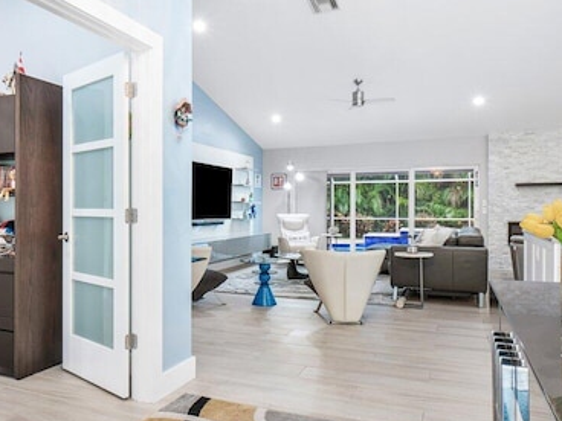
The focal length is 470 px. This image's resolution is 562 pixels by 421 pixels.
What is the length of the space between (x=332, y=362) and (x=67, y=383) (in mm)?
1803

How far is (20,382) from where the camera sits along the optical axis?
2.84 m

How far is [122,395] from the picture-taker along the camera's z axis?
8.59ft

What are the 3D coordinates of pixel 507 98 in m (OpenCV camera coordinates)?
(3.57, -1.77, 7.95)

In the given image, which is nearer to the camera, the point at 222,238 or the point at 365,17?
the point at 365,17

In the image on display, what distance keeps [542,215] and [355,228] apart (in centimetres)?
949

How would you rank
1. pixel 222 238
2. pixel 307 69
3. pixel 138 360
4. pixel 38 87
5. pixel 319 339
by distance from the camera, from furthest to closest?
pixel 222 238 → pixel 307 69 → pixel 319 339 → pixel 38 87 → pixel 138 360

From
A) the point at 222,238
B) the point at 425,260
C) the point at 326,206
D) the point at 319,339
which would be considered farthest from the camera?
the point at 326,206

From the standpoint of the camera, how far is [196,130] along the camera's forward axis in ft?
26.3

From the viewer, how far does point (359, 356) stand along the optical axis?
3565 mm

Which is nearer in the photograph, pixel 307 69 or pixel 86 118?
pixel 86 118

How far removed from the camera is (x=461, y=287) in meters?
5.51

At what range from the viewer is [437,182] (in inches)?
398

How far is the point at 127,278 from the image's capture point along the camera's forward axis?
2.65m

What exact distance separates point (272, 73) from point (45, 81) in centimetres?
482

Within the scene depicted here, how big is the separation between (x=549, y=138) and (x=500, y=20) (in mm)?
3892

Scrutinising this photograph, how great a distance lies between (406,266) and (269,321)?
1.97 metres

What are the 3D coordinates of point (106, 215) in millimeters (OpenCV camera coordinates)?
(-1074, 34, 2797)

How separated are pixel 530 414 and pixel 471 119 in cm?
881

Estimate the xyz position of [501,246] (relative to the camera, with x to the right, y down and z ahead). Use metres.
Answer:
(4.11, 0.69, 9.27)

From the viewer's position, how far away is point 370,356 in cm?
357

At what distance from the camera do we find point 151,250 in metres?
2.64

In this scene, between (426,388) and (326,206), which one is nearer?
(426,388)
